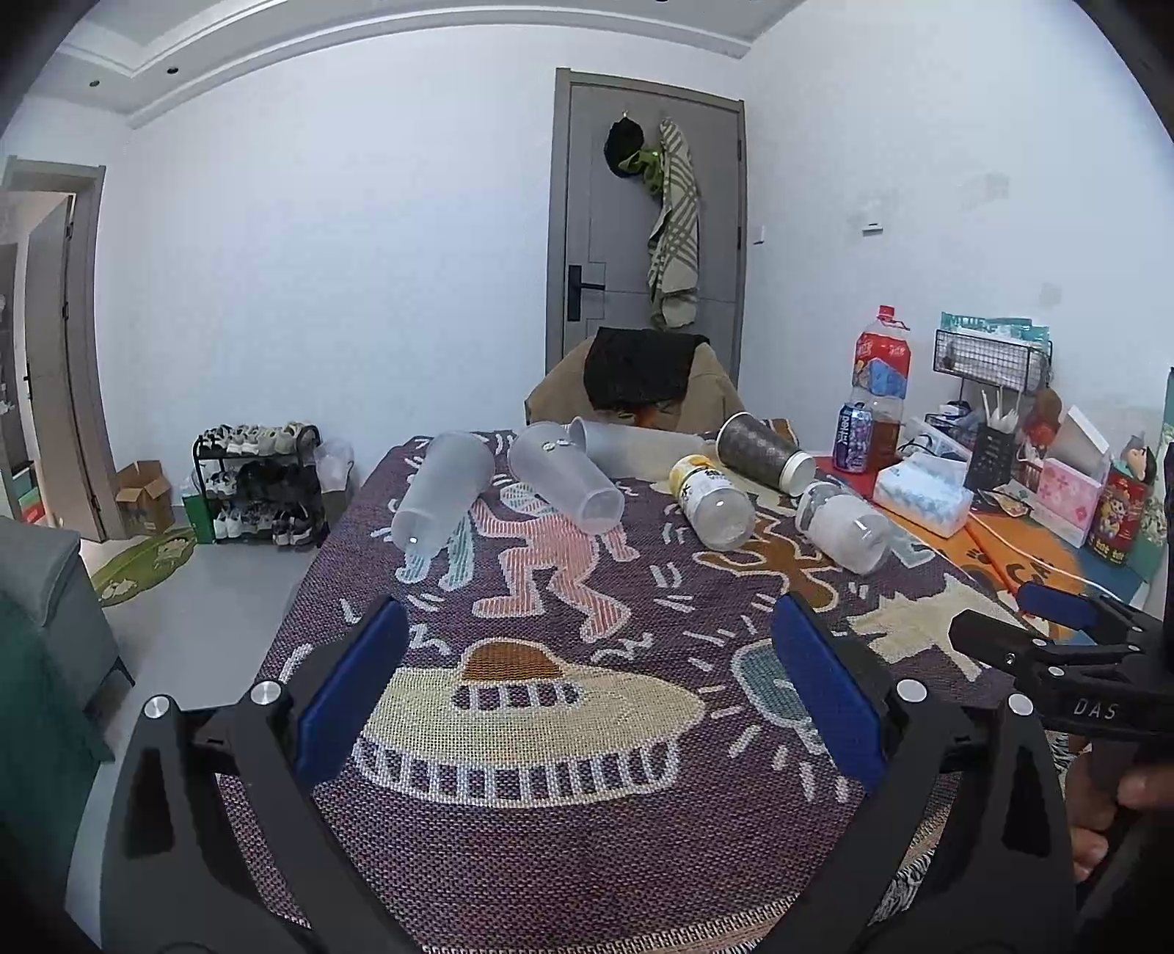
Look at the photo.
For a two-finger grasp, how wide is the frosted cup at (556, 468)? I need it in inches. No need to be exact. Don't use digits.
Three inches

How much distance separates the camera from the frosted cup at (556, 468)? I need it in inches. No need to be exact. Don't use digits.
Twenty inches

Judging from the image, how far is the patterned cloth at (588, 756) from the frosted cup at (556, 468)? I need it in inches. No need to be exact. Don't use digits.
Thirteen inches

